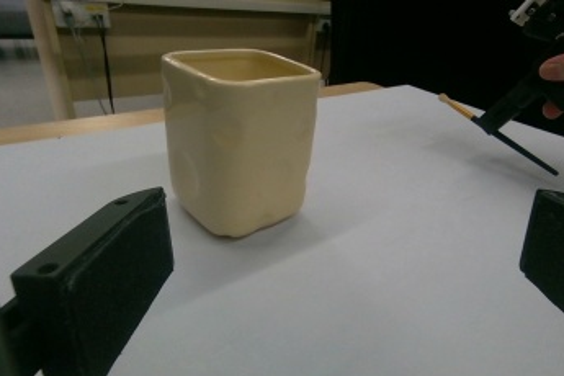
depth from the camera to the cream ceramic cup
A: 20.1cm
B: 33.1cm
A
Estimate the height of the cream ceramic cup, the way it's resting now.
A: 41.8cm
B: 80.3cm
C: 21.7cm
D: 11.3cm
D
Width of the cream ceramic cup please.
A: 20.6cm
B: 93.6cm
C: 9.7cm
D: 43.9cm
C
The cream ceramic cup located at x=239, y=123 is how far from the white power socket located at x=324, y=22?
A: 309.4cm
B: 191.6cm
B
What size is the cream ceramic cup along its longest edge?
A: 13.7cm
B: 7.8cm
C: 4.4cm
A
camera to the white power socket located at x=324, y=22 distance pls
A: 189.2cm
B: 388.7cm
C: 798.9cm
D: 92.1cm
A
